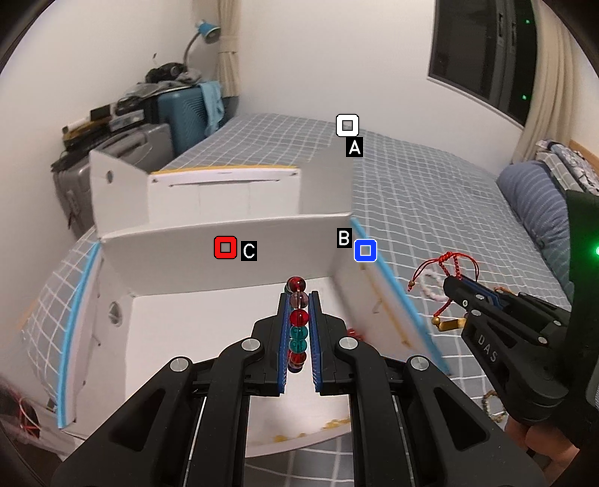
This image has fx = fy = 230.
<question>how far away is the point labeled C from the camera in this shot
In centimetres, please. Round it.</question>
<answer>27 cm, roughly.</answer>
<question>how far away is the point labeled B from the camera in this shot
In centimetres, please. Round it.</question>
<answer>The depth is 27 cm.</answer>
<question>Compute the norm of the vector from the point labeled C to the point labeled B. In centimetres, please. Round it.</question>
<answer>It comes to 17 cm.</answer>
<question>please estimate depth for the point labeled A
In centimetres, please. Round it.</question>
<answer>About 105 cm.</answer>
